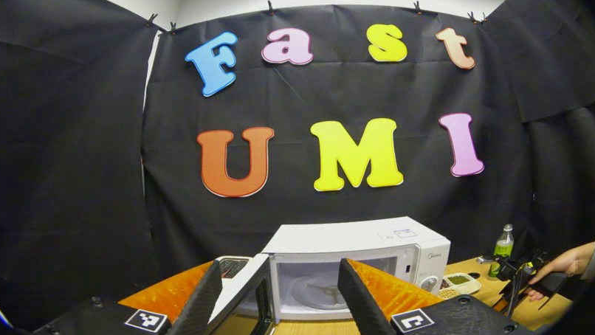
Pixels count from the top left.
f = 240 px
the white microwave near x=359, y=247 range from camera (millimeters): 436
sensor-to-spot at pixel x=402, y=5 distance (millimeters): 889
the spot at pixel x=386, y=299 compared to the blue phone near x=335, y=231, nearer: Not found.
